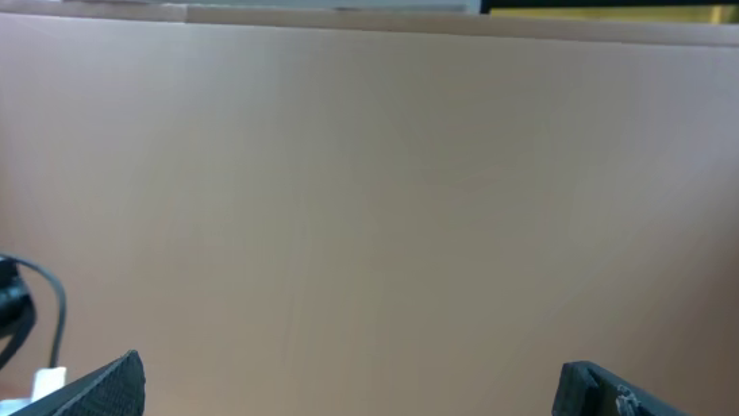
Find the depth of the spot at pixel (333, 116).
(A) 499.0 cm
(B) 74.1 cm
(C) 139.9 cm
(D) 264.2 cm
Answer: (B)
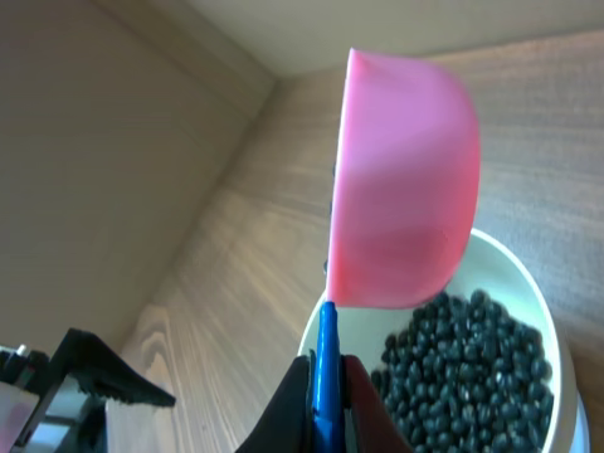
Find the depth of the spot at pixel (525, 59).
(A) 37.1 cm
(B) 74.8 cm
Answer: (A)
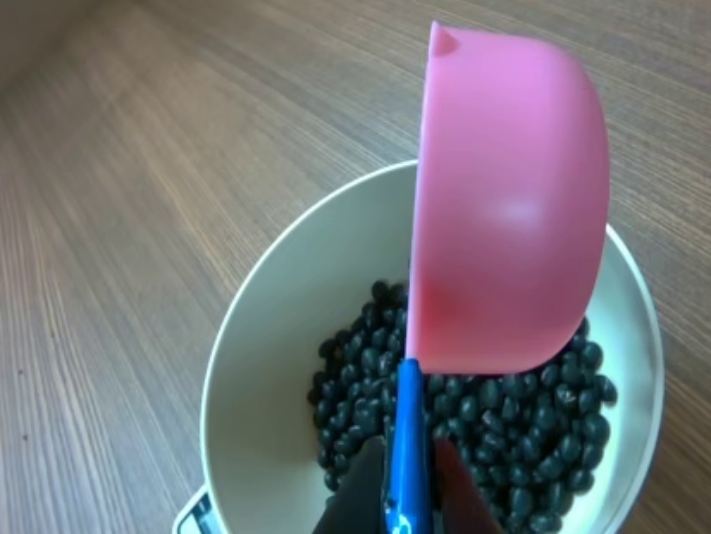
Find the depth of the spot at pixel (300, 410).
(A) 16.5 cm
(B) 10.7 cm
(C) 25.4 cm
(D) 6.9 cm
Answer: (C)
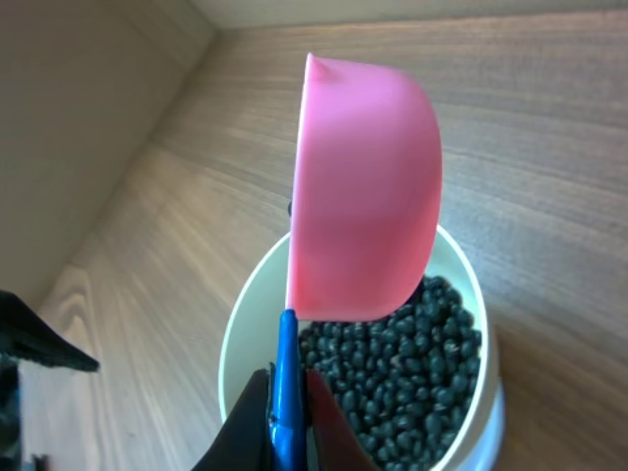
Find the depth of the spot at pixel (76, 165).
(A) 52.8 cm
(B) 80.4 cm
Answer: (B)
